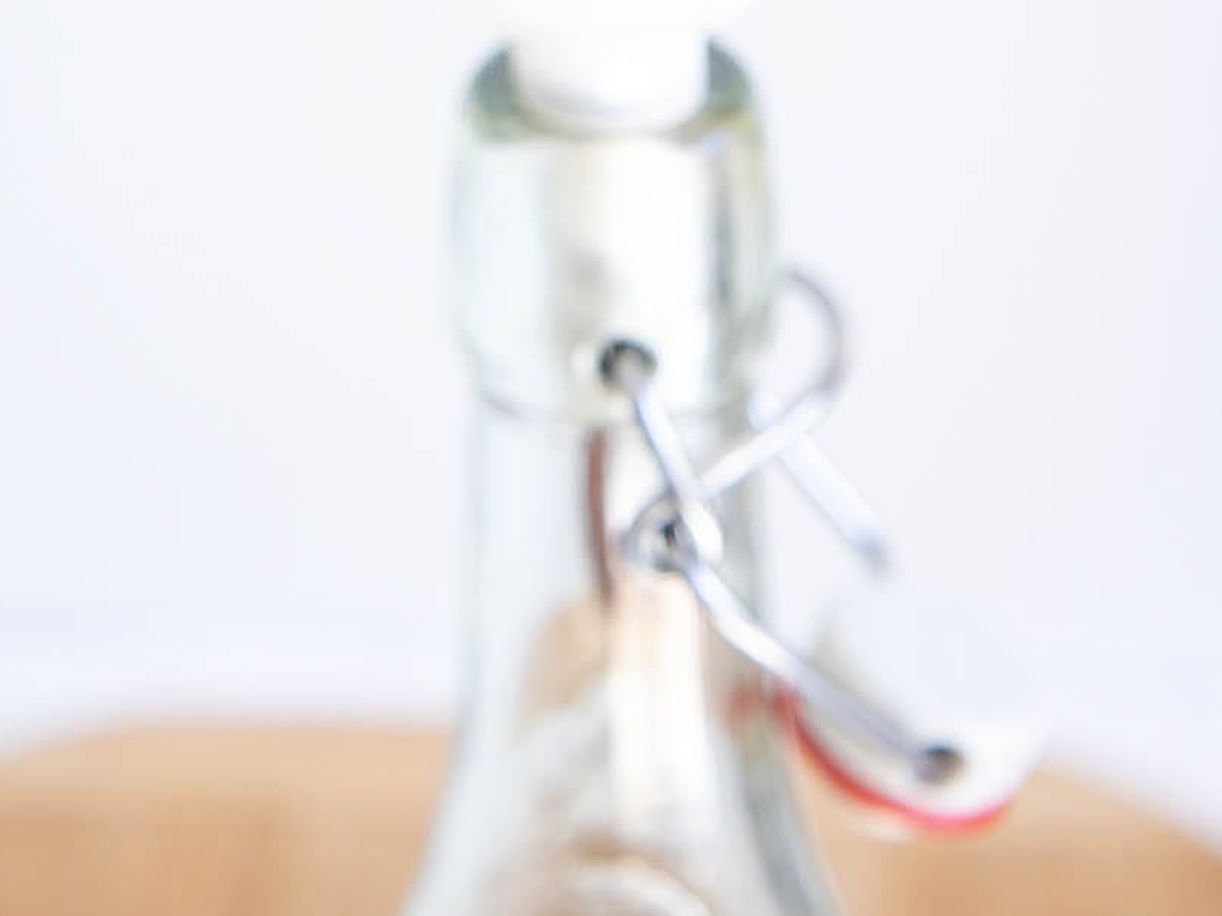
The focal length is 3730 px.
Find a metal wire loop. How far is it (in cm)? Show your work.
Pixel: (702, 526)
Endpoints: (638, 341), (925, 785)
Size in pixels = √((925 - 638)² + (785 - 341)²) = 529 px
True size ≈ 5.9 cm
Depth = focal length × true size / size in pixels = 3730 × 5.9 / 529 = 41.6 cm
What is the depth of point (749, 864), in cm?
45.7
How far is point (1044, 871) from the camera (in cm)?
56.2
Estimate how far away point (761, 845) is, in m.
0.457
